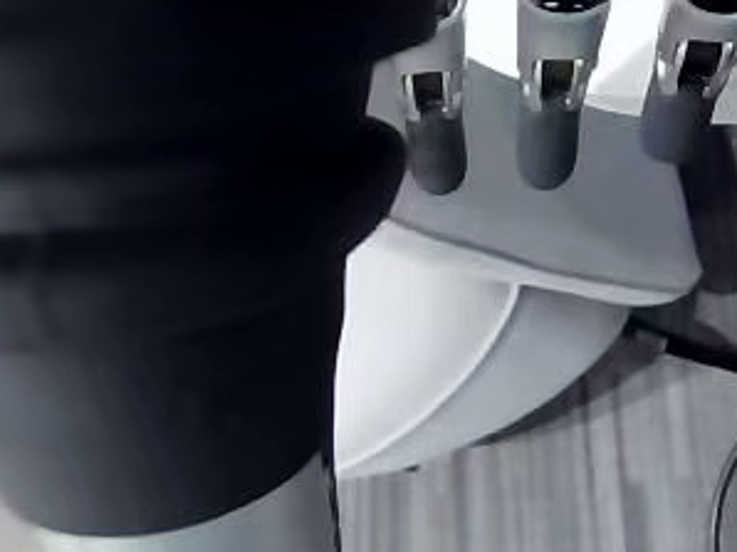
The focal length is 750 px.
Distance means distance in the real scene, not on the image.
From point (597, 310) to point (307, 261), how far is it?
60.1cm

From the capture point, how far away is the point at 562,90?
0.131 metres

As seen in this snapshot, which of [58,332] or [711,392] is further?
[711,392]

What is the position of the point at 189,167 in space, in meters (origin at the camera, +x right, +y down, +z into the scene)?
(-0.011, -0.007, 0.048)

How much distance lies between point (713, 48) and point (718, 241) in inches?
28.11

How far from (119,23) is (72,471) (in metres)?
0.029

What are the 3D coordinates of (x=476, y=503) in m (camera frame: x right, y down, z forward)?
(0.152, 0.318, 1.010)

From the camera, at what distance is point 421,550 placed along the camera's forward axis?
43.59 inches

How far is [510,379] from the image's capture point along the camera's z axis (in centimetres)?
62.8

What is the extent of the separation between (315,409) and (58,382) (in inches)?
0.72

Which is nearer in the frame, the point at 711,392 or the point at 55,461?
the point at 55,461

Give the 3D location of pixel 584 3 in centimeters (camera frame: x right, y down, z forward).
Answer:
(3.0, -3.7, 10.4)

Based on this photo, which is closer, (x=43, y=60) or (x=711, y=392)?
(x=43, y=60)

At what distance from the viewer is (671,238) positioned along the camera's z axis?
2.028 feet

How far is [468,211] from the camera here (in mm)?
504

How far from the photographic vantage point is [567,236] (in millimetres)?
548

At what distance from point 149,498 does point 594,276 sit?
543 millimetres

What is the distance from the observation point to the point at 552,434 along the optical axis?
2.972 ft

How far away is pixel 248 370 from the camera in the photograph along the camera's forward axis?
0.052 meters

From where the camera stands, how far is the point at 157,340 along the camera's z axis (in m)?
0.048
